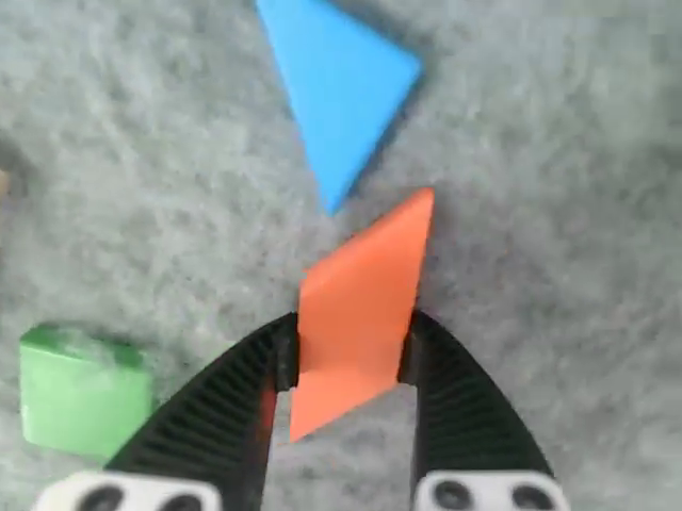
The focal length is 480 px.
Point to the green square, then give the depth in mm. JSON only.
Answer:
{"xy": [82, 406], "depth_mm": 125}

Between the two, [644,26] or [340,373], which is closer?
[644,26]

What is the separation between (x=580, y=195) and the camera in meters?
0.094

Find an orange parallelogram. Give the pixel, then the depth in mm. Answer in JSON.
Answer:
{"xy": [362, 297], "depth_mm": 105}

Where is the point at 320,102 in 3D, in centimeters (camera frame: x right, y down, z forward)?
(-0.6, -2.7, 8.4)

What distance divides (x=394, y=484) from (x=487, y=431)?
66 millimetres

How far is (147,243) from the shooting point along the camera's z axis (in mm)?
107

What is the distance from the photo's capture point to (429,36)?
8.4 cm

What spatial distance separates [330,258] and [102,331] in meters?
0.063

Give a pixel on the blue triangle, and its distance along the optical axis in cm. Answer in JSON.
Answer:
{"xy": [341, 81], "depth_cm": 8.2}

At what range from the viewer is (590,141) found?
0.089 metres

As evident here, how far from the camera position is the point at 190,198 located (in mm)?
101

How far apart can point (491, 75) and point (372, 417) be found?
88 mm

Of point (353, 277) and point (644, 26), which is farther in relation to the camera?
point (353, 277)

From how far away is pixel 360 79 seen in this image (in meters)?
0.082

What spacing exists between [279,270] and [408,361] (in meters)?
0.036

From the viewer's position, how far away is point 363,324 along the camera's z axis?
109mm

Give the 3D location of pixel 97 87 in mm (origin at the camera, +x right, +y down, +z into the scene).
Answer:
(-48, -32, 92)

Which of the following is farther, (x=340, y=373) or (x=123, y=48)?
(x=340, y=373)

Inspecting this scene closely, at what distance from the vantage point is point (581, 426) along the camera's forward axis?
12.3cm
